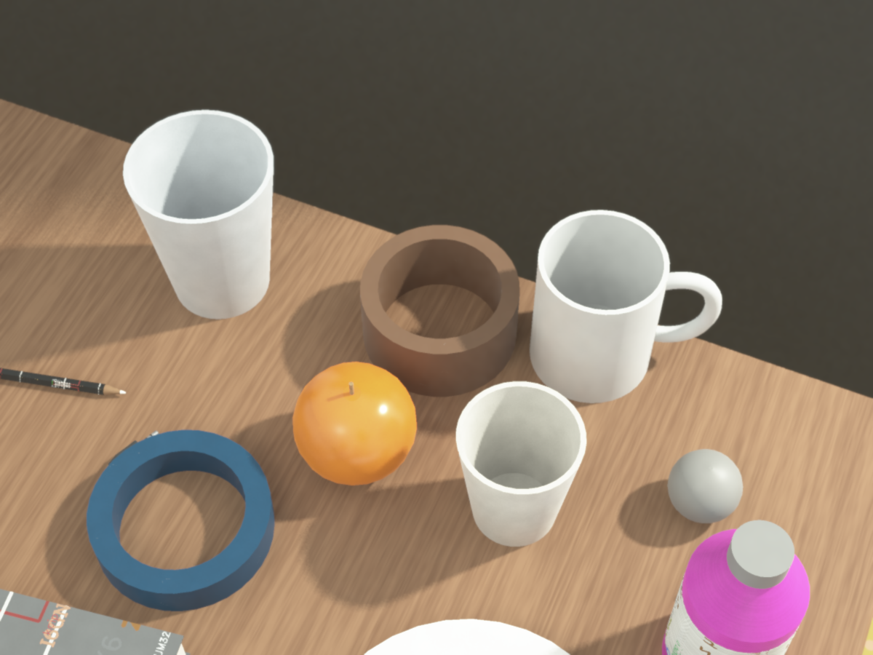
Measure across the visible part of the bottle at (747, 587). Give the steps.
Actual size ≈ 6.3 cm
Edges: (679, 587), (809, 587)
Apparent size = 809 - 679 = 130 px
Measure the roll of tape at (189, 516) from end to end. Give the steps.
Actual size ≈ 10.3 cm
Edges: (97, 556), (267, 483)
Apparent size = sqrt((267 - 97)^2 + (556 - 483)^2) = 185 px
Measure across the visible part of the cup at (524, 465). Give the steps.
Actual size ≈ 6.7 cm
Edges: (456, 435), (570, 486)
Apparent size = sqrt((570 - 456)^2 + (486 - 435)^2) = 125 px
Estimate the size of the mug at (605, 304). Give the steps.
Actual size ≈ 10.2 cm
Edges: (547, 233), (649, 358)
Apparent size = sqrt((649 - 547)^2 + (358 - 233)^2) = 161 px
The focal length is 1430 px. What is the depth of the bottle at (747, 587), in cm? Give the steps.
Distance = focal length * actual size / apparent size = 1430 * 6.3 / 130 = 69.3 cm
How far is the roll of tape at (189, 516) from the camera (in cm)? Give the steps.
Distance = focal length * actual size / apparent size = 1430 * 10.3 / 185 = 79.6 cm
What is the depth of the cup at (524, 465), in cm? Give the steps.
Distance = focal length * actual size / apparent size = 1430 * 6.7 / 125 = 76.6 cm
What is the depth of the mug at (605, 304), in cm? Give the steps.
Distance = focal length * actual size / apparent size = 1430 * 10.2 / 161 = 90.6 cm
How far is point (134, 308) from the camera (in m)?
0.929
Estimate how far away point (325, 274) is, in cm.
94.4
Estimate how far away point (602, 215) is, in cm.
85.2
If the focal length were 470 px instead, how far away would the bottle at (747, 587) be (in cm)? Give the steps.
Distance = focal length * actual size / apparent size = 470 * 6.3 / 130 = 22.8 cm
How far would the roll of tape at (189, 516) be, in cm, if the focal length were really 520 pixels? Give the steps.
Distance = focal length * actual size / apparent size = 520 * 10.3 / 185 = 29.0 cm
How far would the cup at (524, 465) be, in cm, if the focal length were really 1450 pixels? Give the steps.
Distance = focal length * actual size / apparent size = 1450 * 6.7 / 125 = 77.7 cm
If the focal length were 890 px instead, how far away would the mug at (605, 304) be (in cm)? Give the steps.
Distance = focal length * actual size / apparent size = 890 * 10.2 / 161 = 56.4 cm
